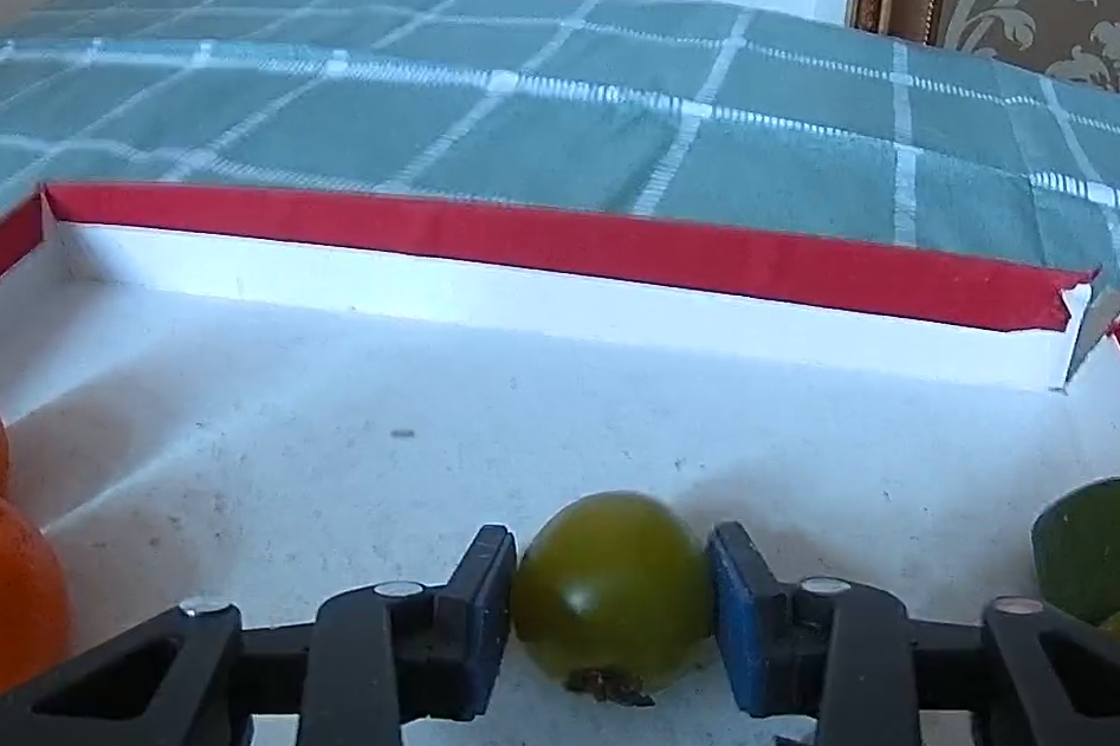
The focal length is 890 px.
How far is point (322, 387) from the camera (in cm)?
21.3
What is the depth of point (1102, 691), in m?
0.07
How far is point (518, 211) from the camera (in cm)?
22.5
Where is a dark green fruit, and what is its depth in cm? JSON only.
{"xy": [614, 609], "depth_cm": 12.0}
